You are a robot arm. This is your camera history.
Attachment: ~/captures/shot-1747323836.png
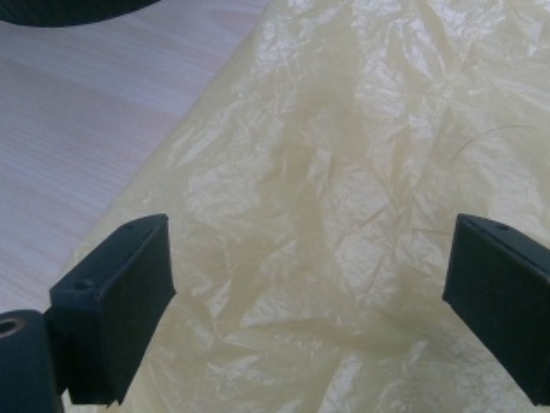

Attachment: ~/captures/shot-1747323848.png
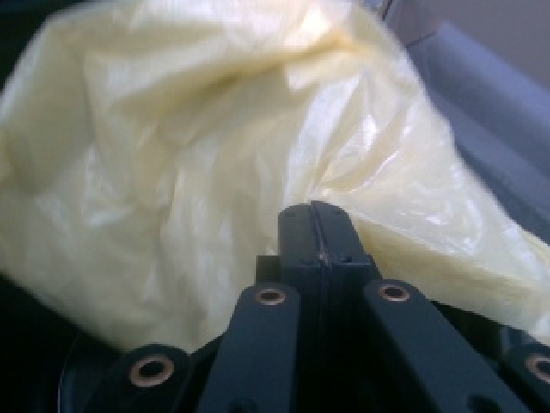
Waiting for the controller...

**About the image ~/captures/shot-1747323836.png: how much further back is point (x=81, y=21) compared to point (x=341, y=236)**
I'd say 6.7cm.

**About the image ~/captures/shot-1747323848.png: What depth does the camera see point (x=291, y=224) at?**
Somewhere near 9.9cm.

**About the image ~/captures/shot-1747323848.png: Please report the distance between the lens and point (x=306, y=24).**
About 16.2cm.

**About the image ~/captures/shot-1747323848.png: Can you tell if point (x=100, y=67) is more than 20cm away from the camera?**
no

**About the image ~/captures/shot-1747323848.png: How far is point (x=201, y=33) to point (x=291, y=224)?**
It comes to 10.7cm.

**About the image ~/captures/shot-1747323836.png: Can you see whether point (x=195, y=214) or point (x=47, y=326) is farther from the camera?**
Point (x=195, y=214) sits farther back.

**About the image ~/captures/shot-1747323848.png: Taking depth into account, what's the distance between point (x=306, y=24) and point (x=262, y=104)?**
Estimated: 3.9cm.

